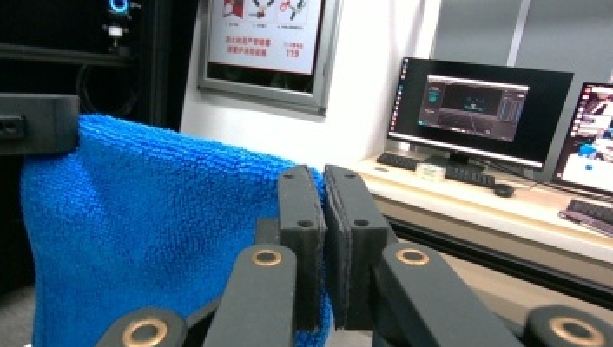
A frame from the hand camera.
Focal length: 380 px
The distance from the camera to the spot at pixel x=553, y=58 comes out to 1.564 m.
The scene depth at the blue towel near x=158, y=245 is 0.148 m.
The depth of the spot at pixel x=537, y=96 is 1.415 m.
